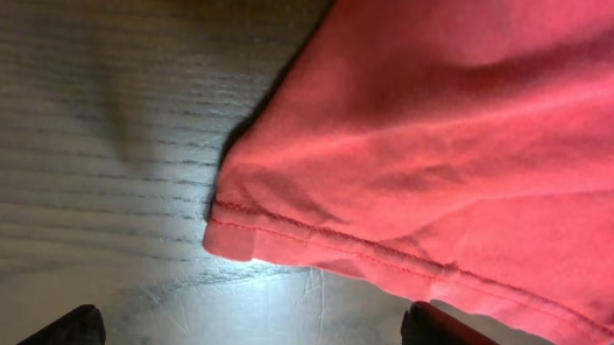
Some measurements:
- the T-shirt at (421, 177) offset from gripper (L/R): Right by 0.06 m.
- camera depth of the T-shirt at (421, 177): 0.14 m.
